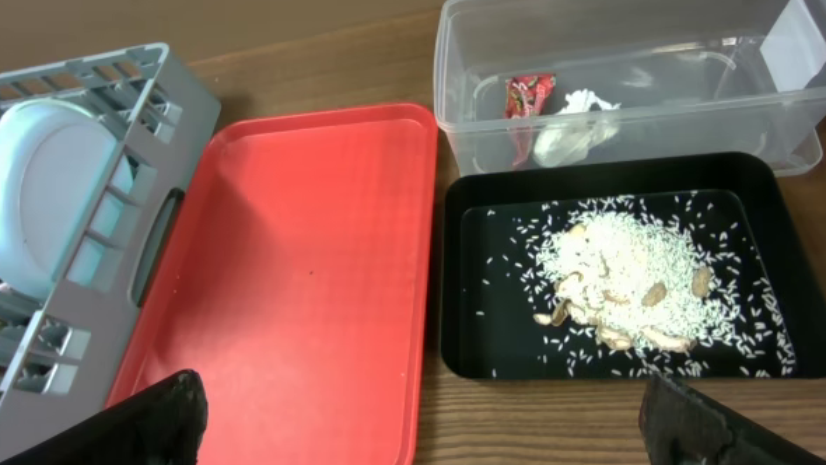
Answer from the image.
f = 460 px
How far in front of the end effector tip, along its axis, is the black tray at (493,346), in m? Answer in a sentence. Projected onto the approach axis, the distance from the fingertips to the black tray at (493,346) comes to 0.233 meters.
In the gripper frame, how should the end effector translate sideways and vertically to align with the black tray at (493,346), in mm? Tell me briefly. Shift 58 millimeters to the right and 178 millimeters down.
